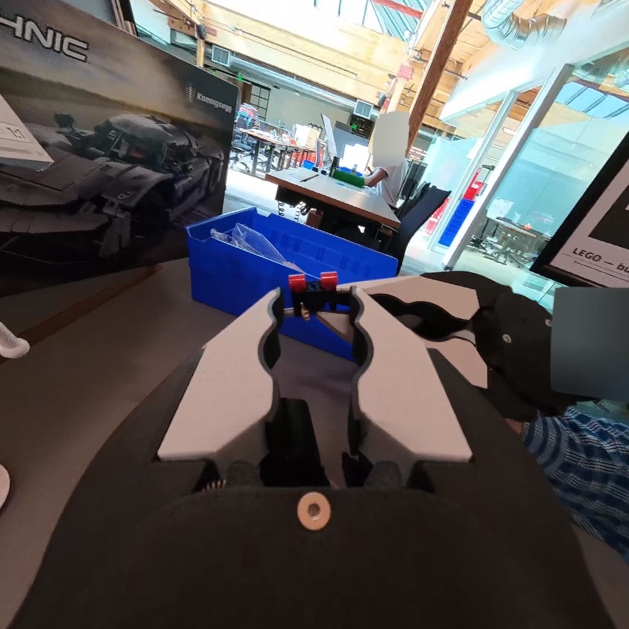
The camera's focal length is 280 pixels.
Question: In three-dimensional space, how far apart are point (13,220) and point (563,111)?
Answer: 186 inches

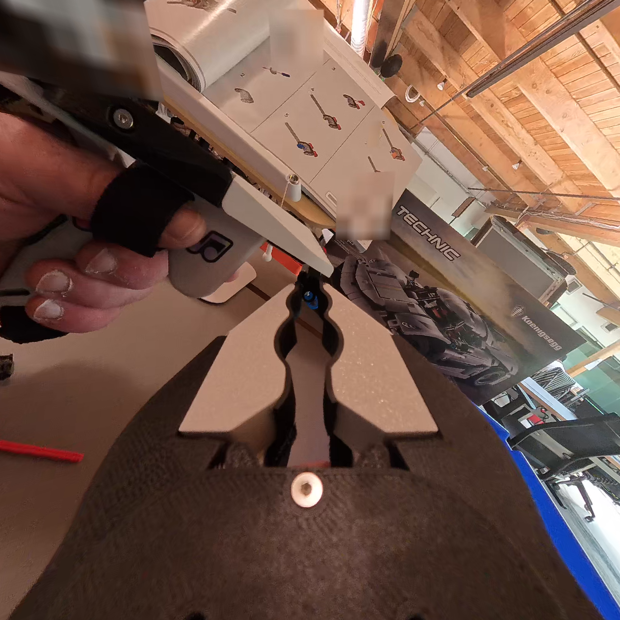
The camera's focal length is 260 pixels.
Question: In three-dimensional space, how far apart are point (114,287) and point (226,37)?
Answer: 12 inches

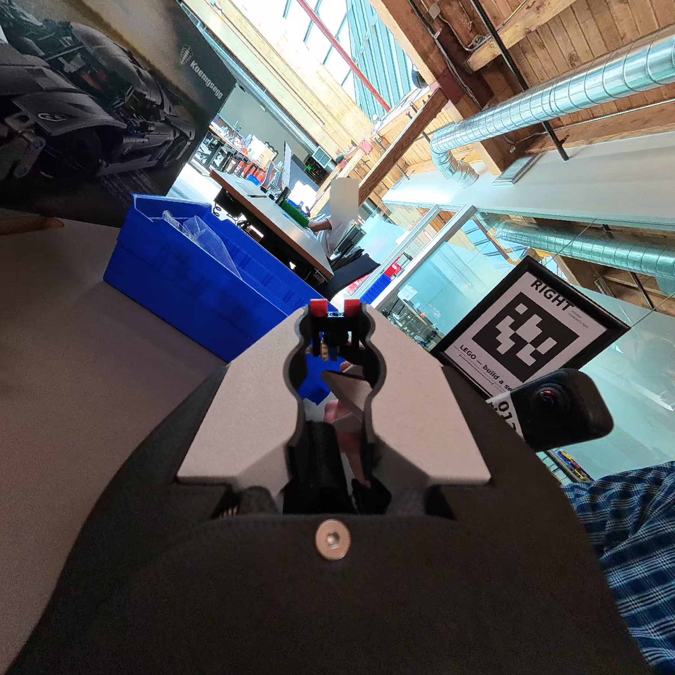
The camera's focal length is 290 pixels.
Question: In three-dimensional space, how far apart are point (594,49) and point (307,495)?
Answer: 162 inches

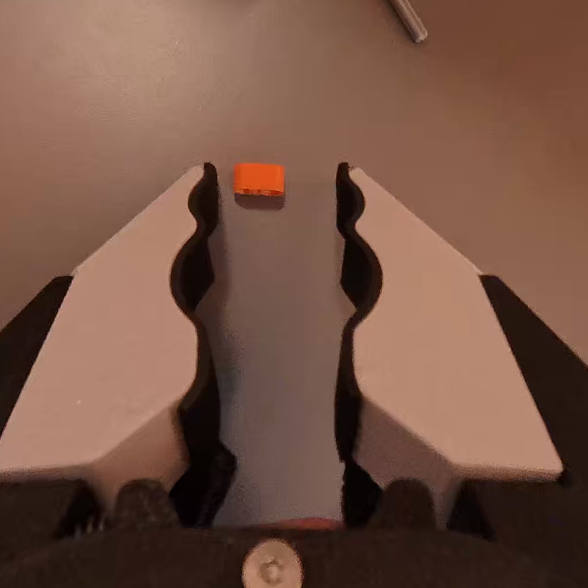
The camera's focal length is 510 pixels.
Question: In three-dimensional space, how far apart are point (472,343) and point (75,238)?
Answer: 4 inches

